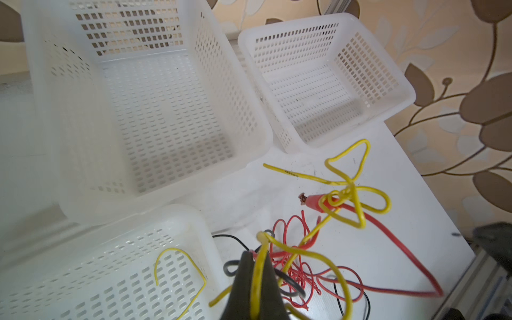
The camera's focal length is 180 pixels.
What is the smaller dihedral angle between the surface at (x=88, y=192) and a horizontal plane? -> Roughly 73 degrees
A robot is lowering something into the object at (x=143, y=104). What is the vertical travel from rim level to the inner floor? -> Roughly 10 cm
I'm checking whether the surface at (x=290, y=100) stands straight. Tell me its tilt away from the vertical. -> Roughly 89 degrees
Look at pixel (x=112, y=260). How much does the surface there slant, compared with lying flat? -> Roughly 75 degrees
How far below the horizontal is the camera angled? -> Roughly 65 degrees
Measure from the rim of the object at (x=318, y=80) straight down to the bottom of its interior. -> Roughly 10 cm
